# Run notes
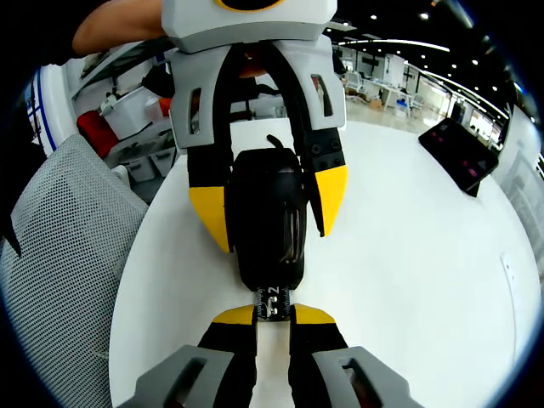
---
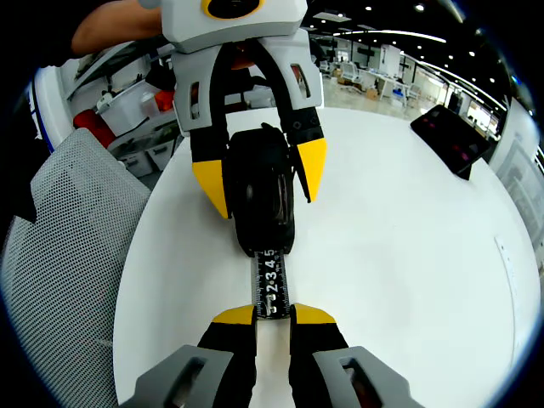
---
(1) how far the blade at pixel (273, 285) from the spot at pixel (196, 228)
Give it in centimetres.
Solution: 10.8
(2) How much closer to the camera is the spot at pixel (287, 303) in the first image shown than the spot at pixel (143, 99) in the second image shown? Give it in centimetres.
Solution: 55.7
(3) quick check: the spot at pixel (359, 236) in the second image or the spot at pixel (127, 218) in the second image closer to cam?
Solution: spot at pixel (359, 236) in the second image
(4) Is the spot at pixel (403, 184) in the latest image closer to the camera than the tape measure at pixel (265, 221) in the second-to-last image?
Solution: no
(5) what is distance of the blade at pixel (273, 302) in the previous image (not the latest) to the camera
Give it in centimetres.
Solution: 11.8
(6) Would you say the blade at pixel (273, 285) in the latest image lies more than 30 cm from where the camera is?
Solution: no
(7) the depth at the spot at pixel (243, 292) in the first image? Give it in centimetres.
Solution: 14.0
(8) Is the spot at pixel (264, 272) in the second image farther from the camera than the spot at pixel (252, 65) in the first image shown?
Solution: yes
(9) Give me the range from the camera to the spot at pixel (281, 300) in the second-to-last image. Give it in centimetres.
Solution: 11.9
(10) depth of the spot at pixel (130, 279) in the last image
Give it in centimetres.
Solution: 14.2
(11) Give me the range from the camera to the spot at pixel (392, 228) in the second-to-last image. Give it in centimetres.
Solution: 17.4
